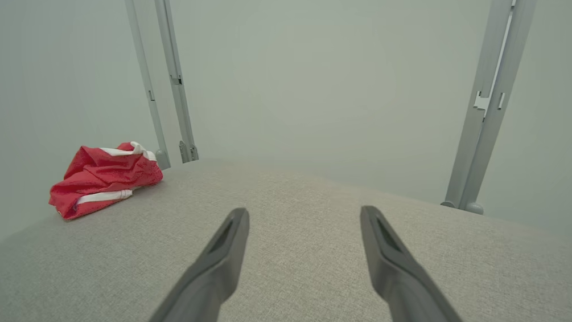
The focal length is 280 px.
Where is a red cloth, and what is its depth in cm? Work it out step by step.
Position in the image: (101, 172)
Edge pixels: (50, 195), (143, 155)
Apparent size = sqrt((143 - 50)**2 + (195 - 155)**2) = 101 px
True size ~ 15.8 cm
Depth = focal length * true size / apparent size = 280 * 15.8 / 101 = 43.8 cm
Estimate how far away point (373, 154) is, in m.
0.773
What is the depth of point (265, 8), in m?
0.781
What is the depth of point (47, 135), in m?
0.784
